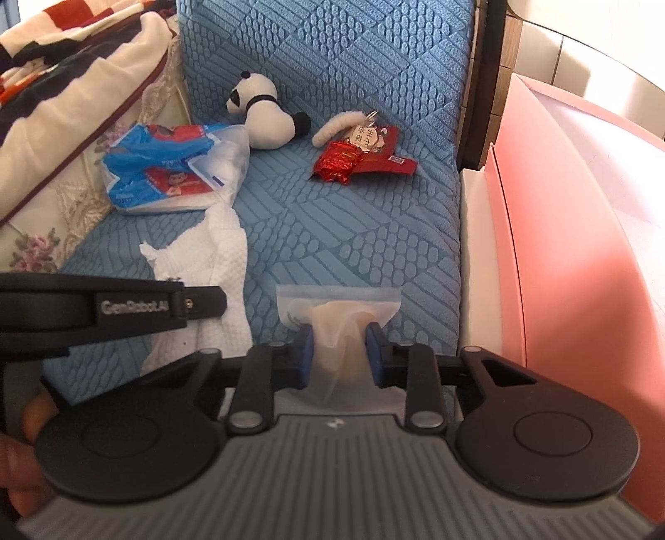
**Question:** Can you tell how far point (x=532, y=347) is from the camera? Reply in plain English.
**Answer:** About 13.9 centimeters from the camera.

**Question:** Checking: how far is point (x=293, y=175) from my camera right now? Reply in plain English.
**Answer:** Maybe 30.2 centimeters.

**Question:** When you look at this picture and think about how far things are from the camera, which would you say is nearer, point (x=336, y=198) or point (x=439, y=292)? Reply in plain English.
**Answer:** Point (x=439, y=292) is closer.

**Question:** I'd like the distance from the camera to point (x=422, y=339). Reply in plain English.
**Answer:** The camera is 18.4 centimeters from point (x=422, y=339).

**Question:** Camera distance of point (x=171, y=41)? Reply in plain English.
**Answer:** Roughly 28.5 centimeters from the viewpoint.

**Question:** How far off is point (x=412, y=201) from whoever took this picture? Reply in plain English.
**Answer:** That's 27.0 centimeters.

